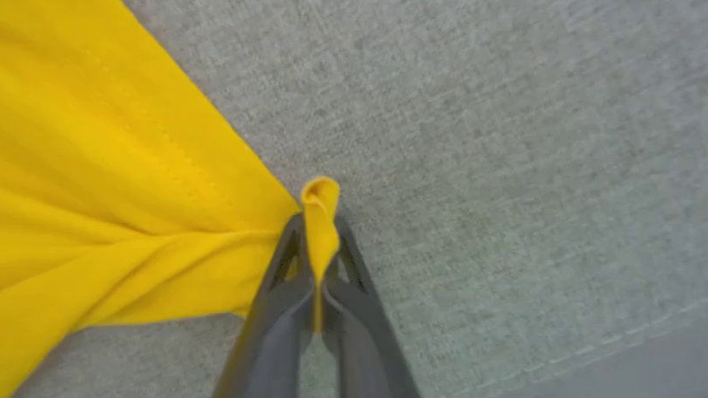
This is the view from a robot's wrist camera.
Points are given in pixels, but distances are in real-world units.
As the crow flies, the point at 555,66 to the point at 247,93 is 3.4 in.
In camera coordinates, the point at 273,159 has a depth of 4.9 in.
Measured from the camera, the point at 283,91 is 4.9 in away.
Measured from the camera, the point at 236,60 is 4.8 in away.
